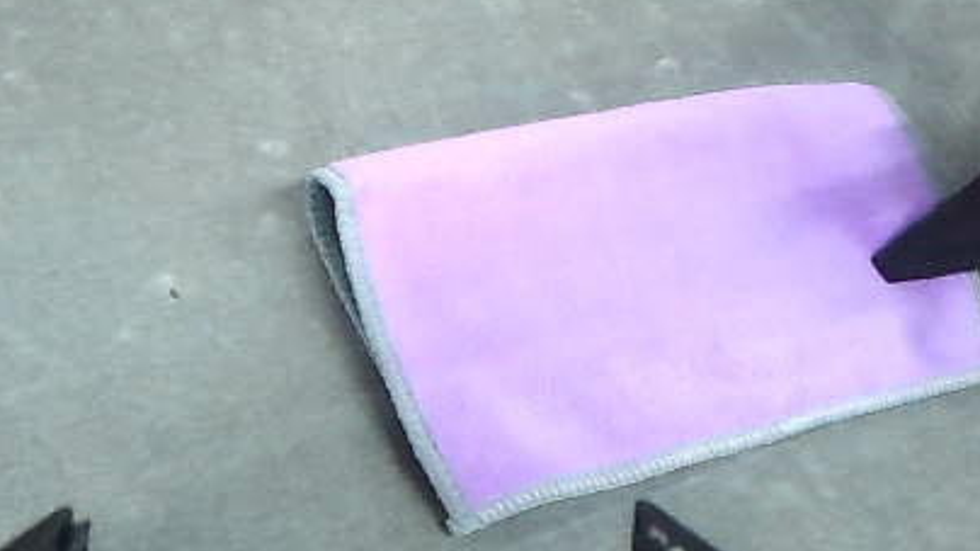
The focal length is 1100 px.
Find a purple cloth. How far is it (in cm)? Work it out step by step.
Location: (597, 302)
Endpoints: (604, 112), (705, 457)
Size in the image = sqrt((705 - 604)**2 + (457 - 112)**2) = 359 px
Physical size ~ 13.1 cm
Depth = focal length * physical size / size in the image = 1100 * 13.1 / 359 = 40.1 cm
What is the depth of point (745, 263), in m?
0.397
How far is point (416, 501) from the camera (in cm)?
32.7
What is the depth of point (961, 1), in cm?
52.2
